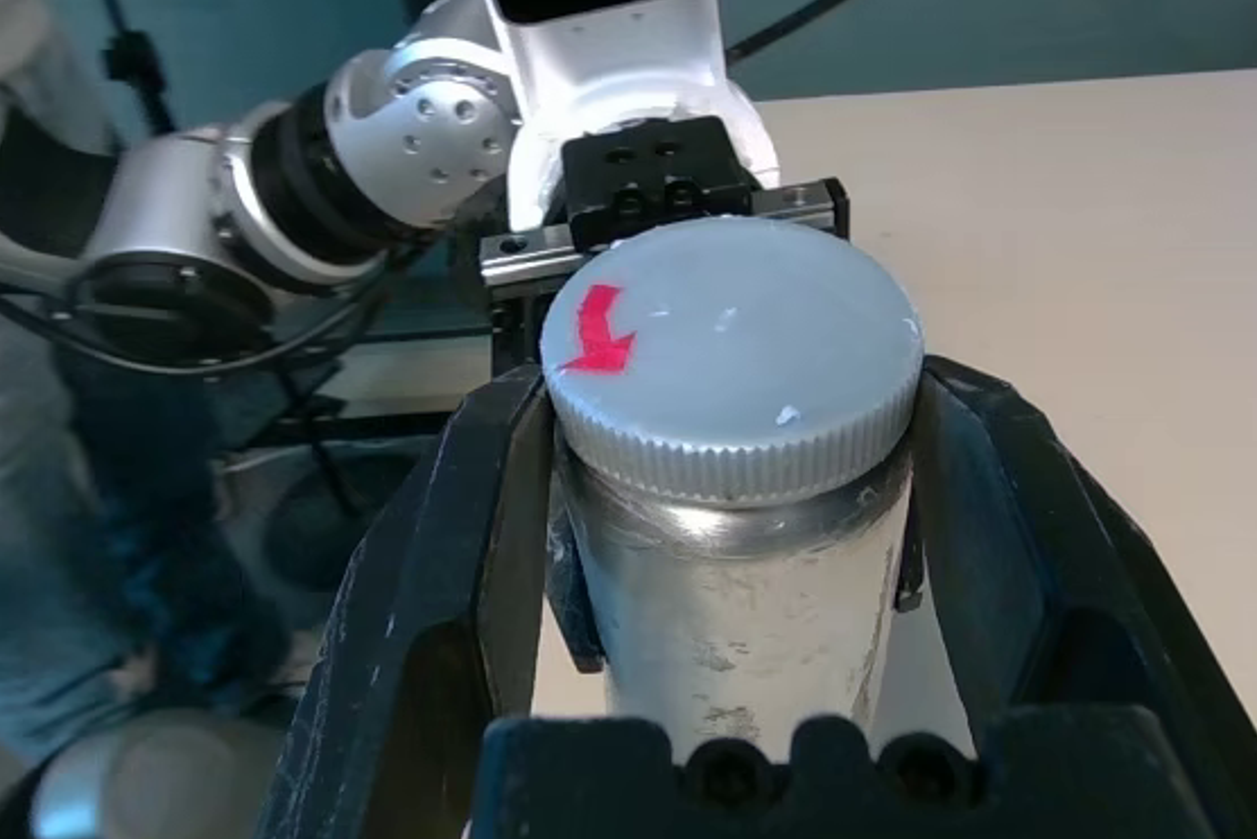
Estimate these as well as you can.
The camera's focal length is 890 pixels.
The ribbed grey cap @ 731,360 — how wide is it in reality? 4.9 centimeters
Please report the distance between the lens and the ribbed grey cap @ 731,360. 11.3 centimeters
